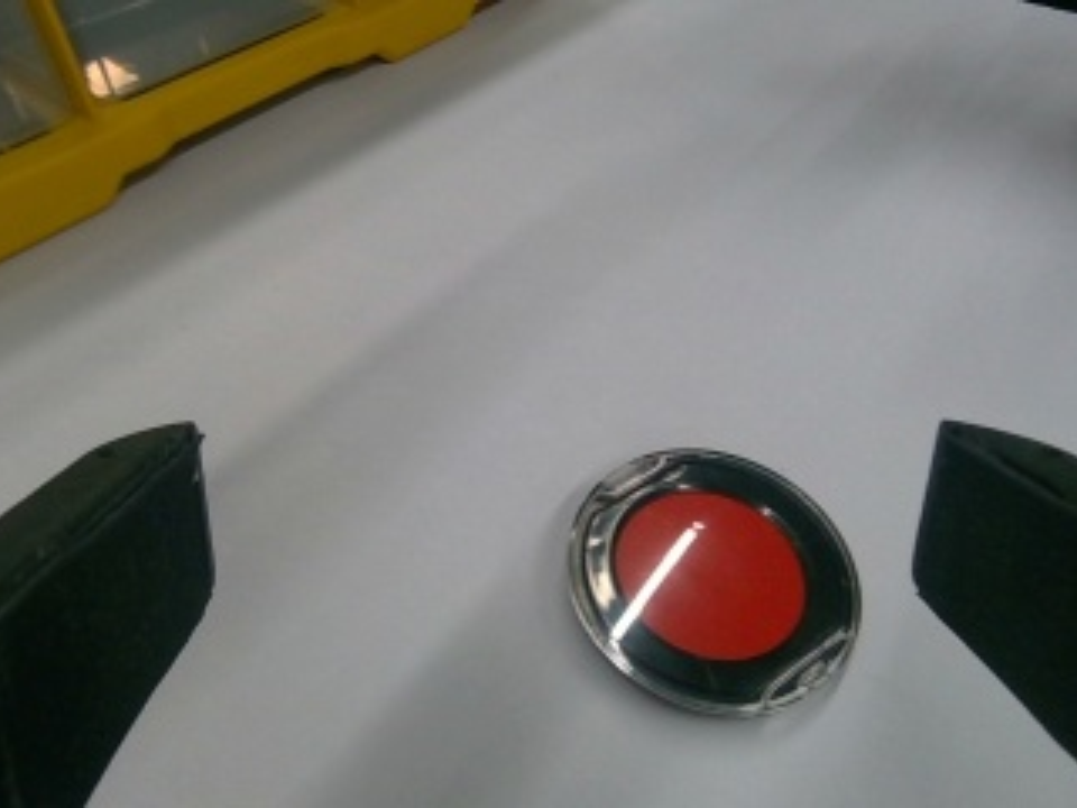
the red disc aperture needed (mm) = 40
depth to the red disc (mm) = 157
